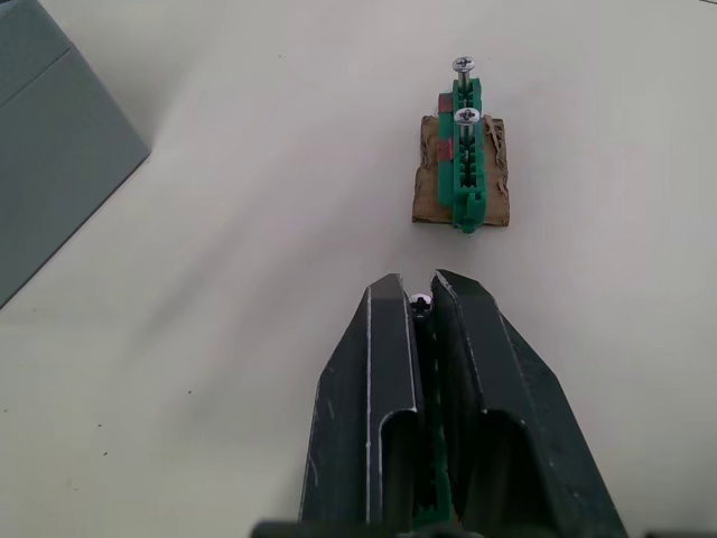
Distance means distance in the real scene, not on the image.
the spot at pixel (201, 365) / the spot at pixel (268, 325) distance - 0.8 in.
the spot at pixel (90, 90) depth value - 4.9 in.
estimated depth of the spot at pixel (268, 325) - 4.6 in.
depth at the spot at pixel (233, 304) - 4.8 in.
